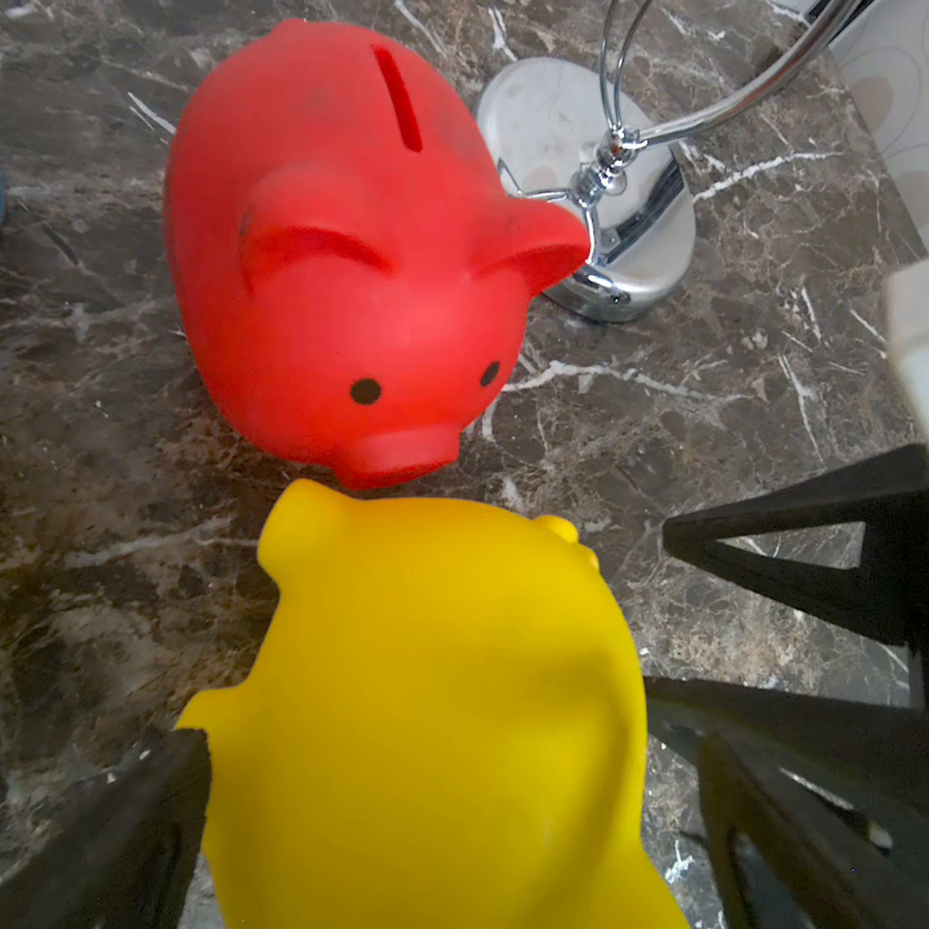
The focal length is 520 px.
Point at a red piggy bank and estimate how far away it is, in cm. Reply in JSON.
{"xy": [361, 262], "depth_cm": 11.4}
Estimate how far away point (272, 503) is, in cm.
18.6
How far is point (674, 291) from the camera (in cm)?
31.5
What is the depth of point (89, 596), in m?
0.157
